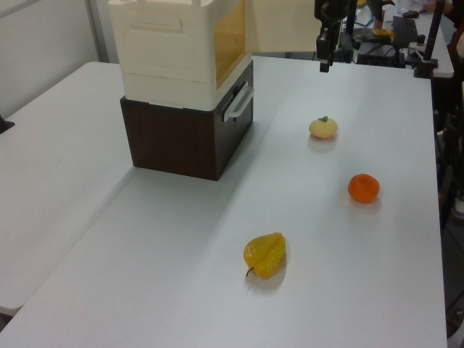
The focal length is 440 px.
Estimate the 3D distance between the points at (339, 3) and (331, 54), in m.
0.148
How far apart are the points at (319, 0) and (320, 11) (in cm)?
2.3
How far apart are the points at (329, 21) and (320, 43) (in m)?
0.052
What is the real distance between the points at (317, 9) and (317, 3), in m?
0.012
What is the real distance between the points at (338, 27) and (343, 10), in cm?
5.8
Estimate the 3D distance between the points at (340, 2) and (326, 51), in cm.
10.6
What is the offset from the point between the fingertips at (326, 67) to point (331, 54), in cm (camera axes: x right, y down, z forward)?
1.2, -3.1, -0.3
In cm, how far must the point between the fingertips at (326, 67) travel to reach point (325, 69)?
3.5
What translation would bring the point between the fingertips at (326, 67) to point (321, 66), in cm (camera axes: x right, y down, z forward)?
-1.9, 0.6, -3.2
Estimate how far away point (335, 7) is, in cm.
97.2
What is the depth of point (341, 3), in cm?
97.0
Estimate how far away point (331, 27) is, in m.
1.004
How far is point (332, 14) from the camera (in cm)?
98.0
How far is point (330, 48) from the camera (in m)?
1.036
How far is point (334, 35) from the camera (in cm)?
102.2
